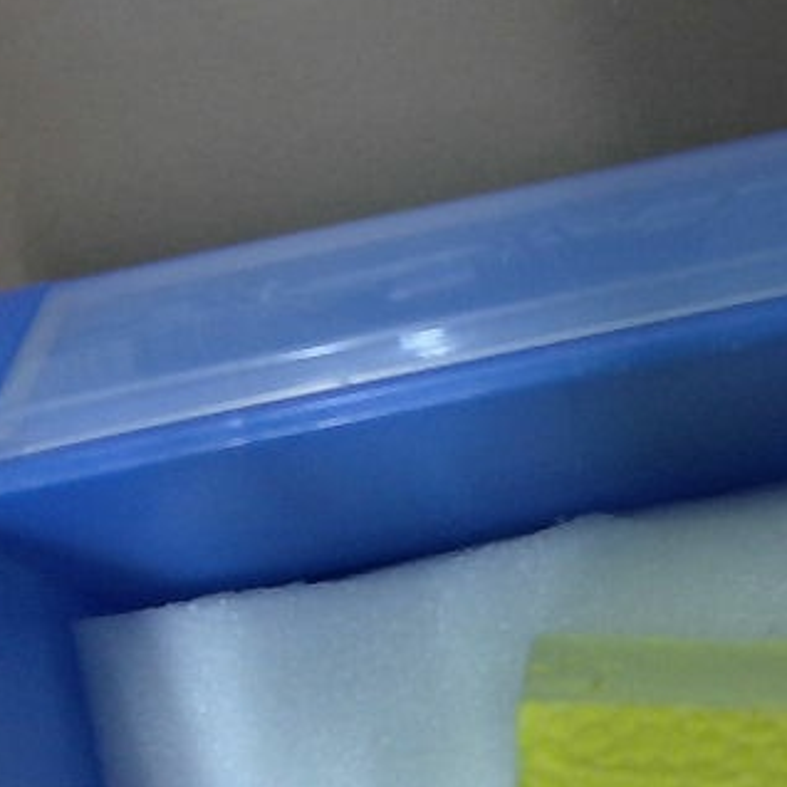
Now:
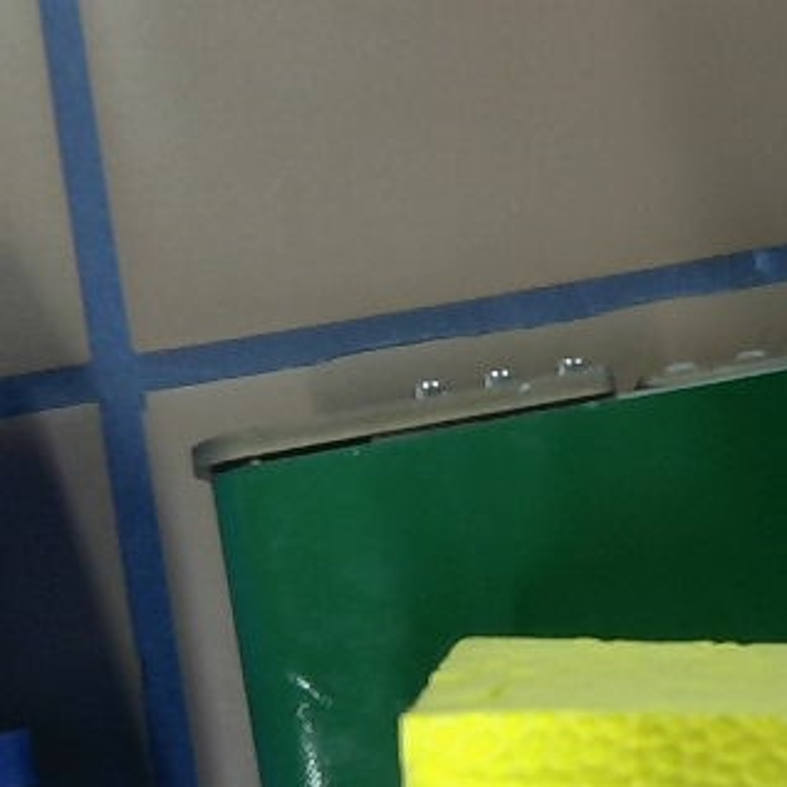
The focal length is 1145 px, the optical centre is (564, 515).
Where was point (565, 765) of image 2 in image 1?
moved
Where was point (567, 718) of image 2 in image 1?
moved
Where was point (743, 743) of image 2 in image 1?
moved
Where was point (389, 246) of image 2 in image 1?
out of view
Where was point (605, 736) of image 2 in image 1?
moved
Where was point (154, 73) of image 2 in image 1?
out of view
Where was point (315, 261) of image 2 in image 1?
out of view
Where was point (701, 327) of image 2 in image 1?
out of view
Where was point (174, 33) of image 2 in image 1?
out of view
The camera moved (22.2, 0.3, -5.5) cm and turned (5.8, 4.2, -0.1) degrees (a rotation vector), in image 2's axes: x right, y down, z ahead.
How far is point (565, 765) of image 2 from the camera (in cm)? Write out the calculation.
Same point in image 1: it moved, so can't triangulate
Estimated depth ≈ 12.7 cm
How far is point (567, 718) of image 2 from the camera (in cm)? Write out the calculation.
Same point in image 1: it moved, so can't triangulate
Estimated depth ≈ 12.6 cm
